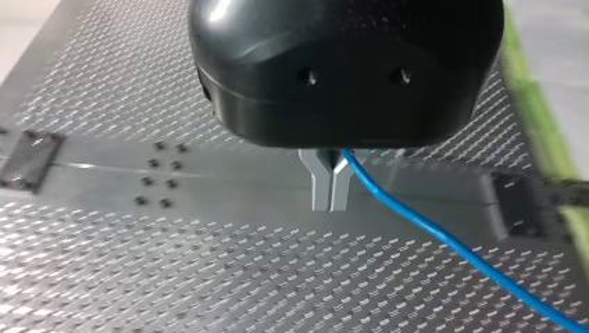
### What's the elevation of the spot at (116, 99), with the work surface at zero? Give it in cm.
0.0

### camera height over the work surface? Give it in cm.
44.2

